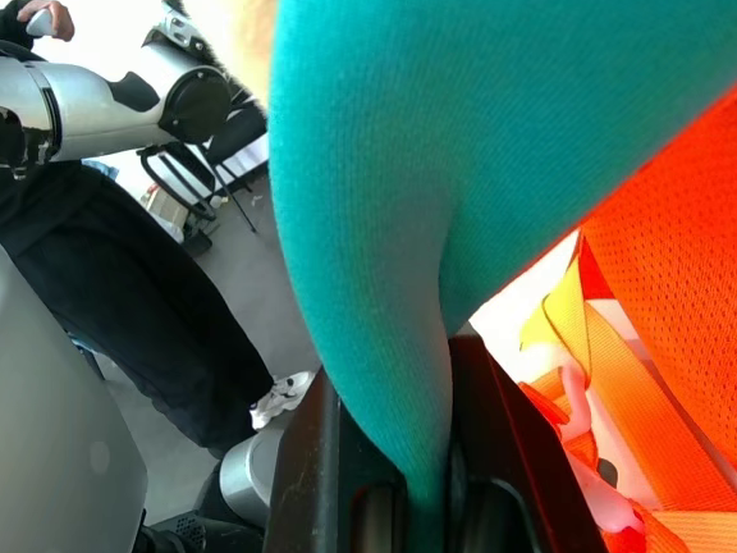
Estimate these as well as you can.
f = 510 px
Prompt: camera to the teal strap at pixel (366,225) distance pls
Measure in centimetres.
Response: 5.5 cm

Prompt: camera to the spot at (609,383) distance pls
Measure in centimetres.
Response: 23.4 cm

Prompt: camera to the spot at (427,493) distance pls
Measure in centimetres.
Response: 6.3 cm

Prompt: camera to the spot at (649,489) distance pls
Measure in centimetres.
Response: 20.3 cm

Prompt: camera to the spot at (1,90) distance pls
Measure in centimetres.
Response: 28.2 cm

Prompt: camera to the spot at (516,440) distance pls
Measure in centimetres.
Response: 6.2 cm

